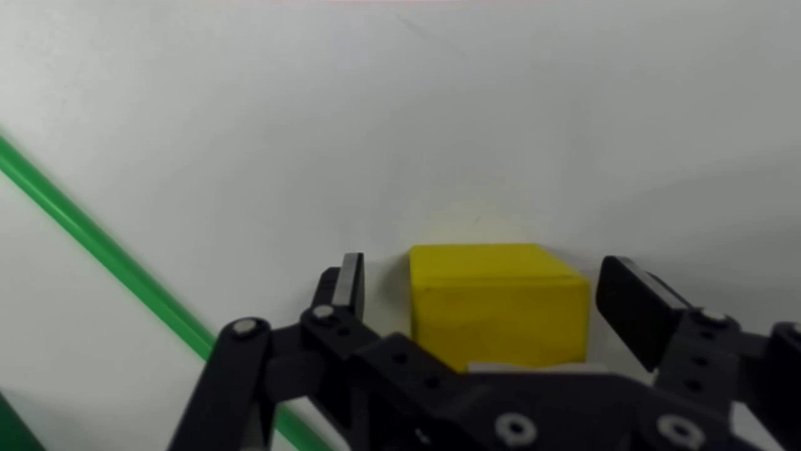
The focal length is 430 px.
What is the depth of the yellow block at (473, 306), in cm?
13.0
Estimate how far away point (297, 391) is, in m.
0.110
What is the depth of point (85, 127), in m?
0.163
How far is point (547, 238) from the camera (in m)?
0.167
